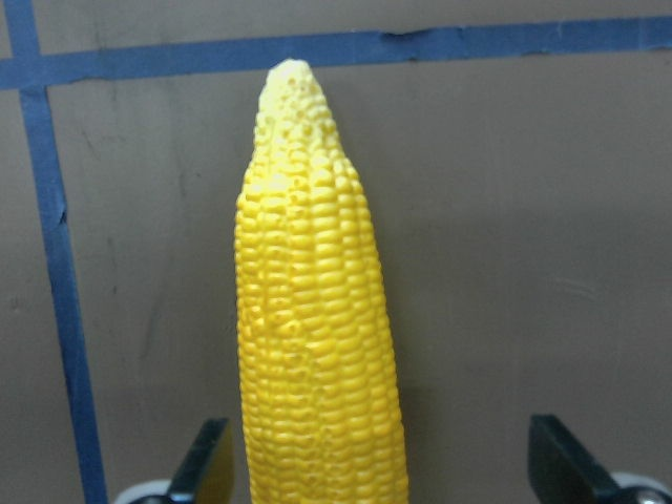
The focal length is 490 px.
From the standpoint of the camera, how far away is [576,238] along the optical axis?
0.539ft

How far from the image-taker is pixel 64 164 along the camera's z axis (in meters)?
0.171

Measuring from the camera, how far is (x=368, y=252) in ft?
0.462

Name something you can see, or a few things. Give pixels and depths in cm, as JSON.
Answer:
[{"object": "corn", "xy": [315, 336], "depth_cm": 13.2}]

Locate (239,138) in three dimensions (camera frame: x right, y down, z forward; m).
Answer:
(-0.034, -0.039, 0.166)

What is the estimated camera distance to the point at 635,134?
6.18 inches

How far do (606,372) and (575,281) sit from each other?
0.035 meters

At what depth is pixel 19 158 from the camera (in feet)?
0.564

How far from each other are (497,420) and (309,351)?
8.7cm

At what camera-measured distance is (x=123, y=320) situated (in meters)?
0.180

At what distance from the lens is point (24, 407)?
7.47 inches

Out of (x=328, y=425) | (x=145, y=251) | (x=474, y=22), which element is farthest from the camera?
(x=145, y=251)

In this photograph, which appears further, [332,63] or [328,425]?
[332,63]

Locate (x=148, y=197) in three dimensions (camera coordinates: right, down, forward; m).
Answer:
(-0.068, -0.019, 0.171)

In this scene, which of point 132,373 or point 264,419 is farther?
point 132,373

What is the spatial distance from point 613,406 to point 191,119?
0.180m

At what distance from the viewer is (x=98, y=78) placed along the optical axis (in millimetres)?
165

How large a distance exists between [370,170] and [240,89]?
5.1 cm
